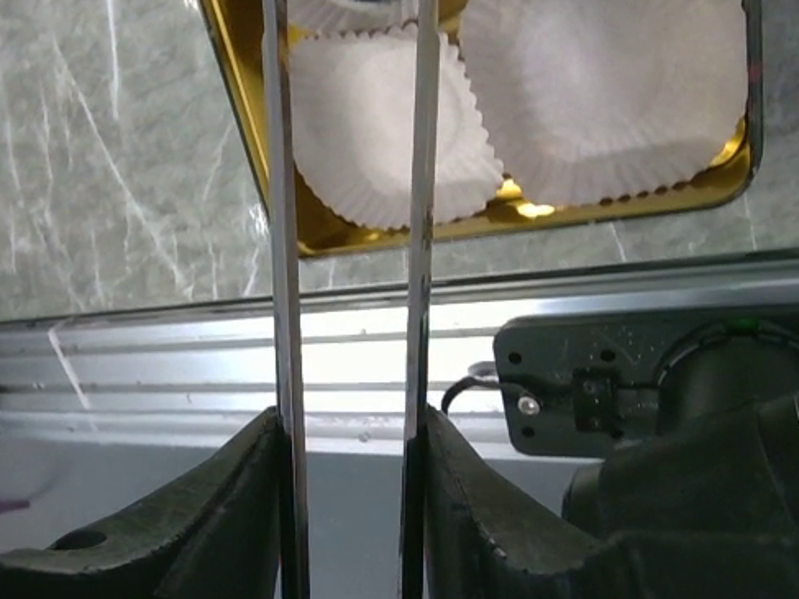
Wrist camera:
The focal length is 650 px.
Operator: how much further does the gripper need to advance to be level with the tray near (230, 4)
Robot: 0.166 meters
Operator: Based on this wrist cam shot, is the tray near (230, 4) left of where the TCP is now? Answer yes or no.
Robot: yes
